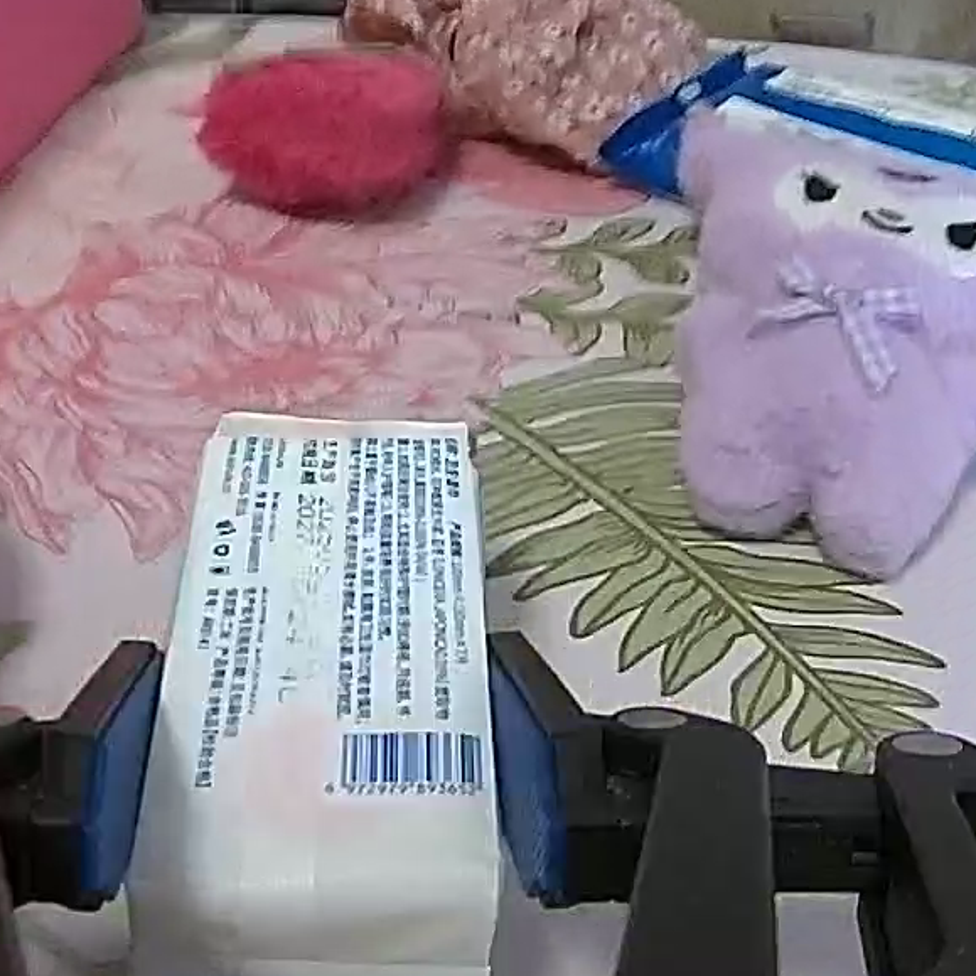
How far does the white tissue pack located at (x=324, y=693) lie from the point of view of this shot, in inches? 5.1 in
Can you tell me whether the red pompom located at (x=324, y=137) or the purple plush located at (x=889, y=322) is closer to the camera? The purple plush
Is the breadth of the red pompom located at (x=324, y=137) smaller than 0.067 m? Yep
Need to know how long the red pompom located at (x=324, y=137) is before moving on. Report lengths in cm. 6.8 cm
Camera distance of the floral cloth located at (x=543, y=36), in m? 0.328 m
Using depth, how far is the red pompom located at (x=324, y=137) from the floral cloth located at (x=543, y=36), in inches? 2.8 in
